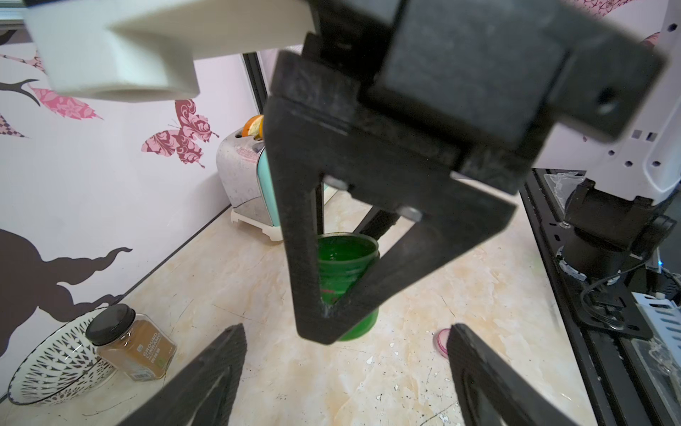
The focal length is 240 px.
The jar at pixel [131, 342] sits 33.8 cm from the gripper's fingertips.
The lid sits 34.2 cm from the gripper's fingertips.
